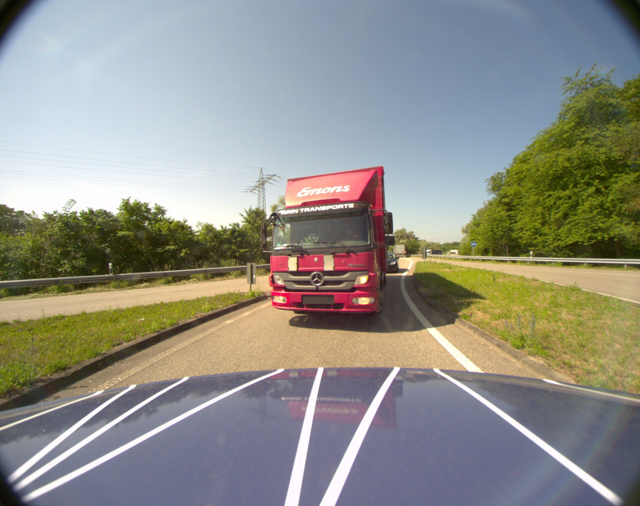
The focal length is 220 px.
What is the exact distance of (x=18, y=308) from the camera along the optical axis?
8162mm

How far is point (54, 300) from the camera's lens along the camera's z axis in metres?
9.72

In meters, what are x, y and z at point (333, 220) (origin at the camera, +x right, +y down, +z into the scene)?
(0.23, -0.67, 4.31)

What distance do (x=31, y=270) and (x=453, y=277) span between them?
85.0ft

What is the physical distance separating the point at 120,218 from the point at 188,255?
503 cm

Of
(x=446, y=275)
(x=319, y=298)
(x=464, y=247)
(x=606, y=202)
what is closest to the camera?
(x=319, y=298)

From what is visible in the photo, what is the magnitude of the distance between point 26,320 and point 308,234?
8616 mm

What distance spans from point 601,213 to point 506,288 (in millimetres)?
21664

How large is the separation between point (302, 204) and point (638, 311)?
7574 mm

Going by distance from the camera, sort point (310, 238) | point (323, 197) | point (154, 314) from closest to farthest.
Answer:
point (323, 197) → point (310, 238) → point (154, 314)

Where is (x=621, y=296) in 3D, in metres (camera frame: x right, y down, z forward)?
(9.26, 1.26, 6.93)

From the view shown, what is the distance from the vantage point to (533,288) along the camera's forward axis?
7.70 metres

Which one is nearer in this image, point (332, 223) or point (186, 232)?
point (332, 223)

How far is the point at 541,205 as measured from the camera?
23799mm

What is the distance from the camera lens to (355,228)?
5398 millimetres

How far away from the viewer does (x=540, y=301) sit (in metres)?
6.02

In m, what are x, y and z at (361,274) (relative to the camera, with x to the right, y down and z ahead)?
(0.71, 0.34, 3.97)

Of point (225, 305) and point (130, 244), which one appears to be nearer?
point (225, 305)

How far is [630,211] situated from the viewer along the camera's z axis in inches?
758

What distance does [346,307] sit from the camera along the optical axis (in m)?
4.02

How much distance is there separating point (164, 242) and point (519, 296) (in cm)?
2356

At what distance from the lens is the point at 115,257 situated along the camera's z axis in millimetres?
16150

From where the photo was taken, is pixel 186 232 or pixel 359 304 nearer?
pixel 359 304
